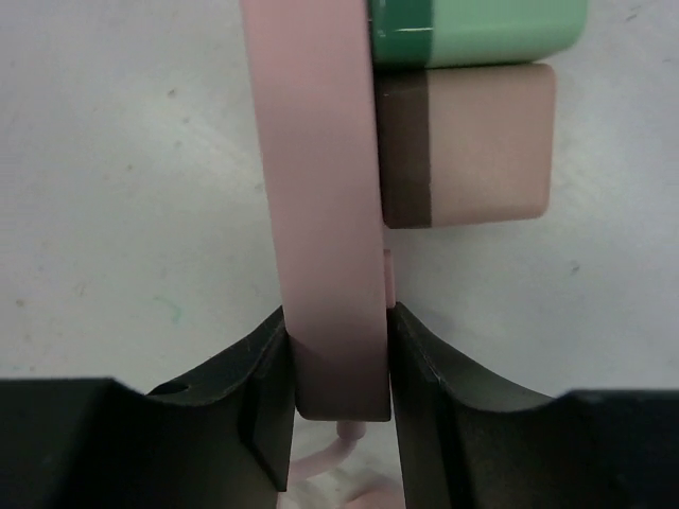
[request] From the camera's viewpoint, would 'go left of the green plug at (477, 27)' be a good hint for finding the strip?
[reply] Yes
[request] Suppose the robot wants the green plug at (477, 27) dead centre in its view. Should it rotate the camera left or right?
[reply] Right
[request] Sweeping your gaze down the frame from its upper edge, which would you notice first, the green plug at (477, 27) or the strip?
[reply] The green plug
[request] A tray lid slides in from the camera's right side. Which is hidden first: the tan-pink plug at (472, 143) or the strip?
[reply] The tan-pink plug
